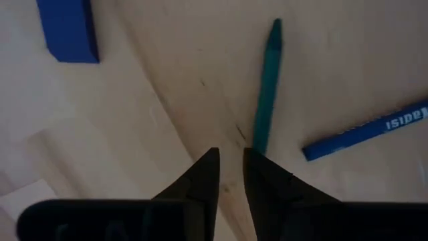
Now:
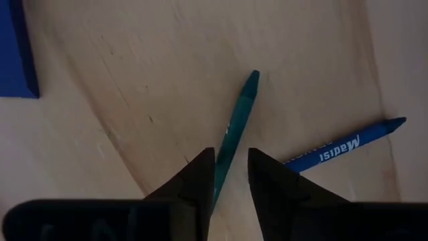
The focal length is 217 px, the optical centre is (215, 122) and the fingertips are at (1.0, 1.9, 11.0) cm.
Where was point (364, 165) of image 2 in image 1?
out of view
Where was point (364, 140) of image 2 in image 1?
out of view
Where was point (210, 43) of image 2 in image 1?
out of view
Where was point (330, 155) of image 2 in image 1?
[400, 123]
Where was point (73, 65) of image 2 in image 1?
[129, 28]
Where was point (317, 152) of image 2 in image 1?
[383, 120]
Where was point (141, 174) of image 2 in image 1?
[191, 143]
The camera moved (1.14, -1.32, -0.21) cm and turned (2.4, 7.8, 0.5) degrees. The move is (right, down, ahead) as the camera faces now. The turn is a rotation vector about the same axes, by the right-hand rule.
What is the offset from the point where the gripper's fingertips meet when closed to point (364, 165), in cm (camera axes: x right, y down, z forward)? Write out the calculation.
In image 1: out of view, so can't triangulate
Estimated depth ≈ 12.6 cm
Right of the camera = (x - centre x) * depth / focal length = (364 - 215) * 12.6 / 217 = 8.7 cm
Down from the camera = (y - centre y) * depth / focal length = (165 - 122) * 12.6 / 217 = 2.5 cm
Offset = (right, down, depth) - fingertips = (8.7, 2.5, 12.6) - (1.0, 1.9, 11.0) = (7.7, 0.6, 1.6) cm
Would closing now pinch that exact spot? no
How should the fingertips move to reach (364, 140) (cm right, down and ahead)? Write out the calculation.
In image 1: out of view, so can't triangulate
Estimated depth ≈ 11.2 cm
Right of the camera = (x - centre x) * depth / focal length = (364 - 215) * 11.2 / 217 = 7.7 cm
Down from the camera = (y - centre y) * depth / focal length = (140 - 122) * 11.2 / 217 = 0.9 cm
Offset = (right, down, depth) - fingertips = (7.7, 0.9, 11.2) - (1.0, 1.9, 11.0) = (6.7, -1.0, 0.2) cm
Would closing now pinch that exact spot? no
